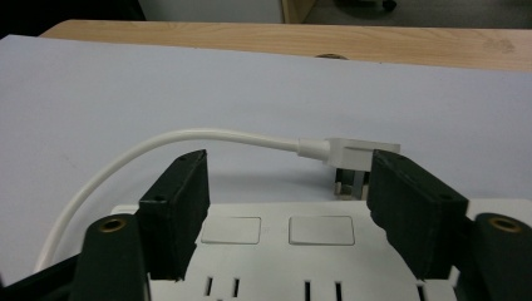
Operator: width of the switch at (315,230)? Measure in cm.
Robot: 1.3 cm
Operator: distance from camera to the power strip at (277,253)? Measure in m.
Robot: 0.125 m
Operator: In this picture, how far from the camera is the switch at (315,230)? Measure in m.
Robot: 0.129 m
